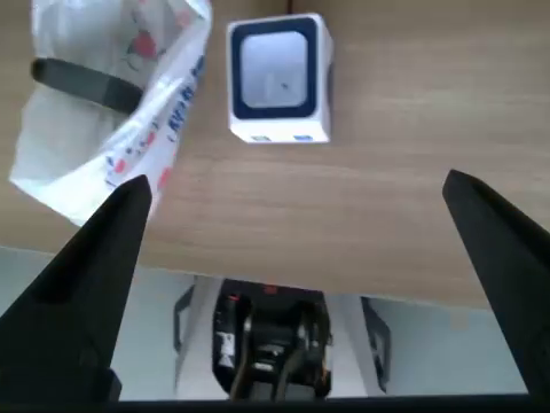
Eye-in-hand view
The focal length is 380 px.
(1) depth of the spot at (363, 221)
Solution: 0.385m
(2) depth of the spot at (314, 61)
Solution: 0.342m
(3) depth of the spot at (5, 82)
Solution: 0.512m
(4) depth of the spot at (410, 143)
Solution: 0.374m
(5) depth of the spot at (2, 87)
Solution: 0.513m
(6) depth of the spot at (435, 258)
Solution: 0.369m
